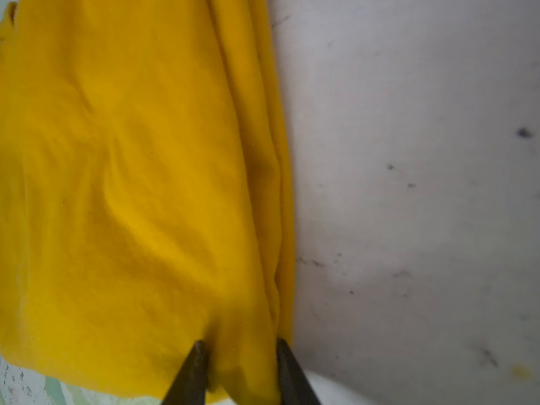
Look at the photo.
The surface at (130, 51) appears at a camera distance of 9.5 cm.
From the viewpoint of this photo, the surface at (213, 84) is 8.1 cm away.
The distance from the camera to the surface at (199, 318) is 8.7 cm.
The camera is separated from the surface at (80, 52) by 10.6 cm.
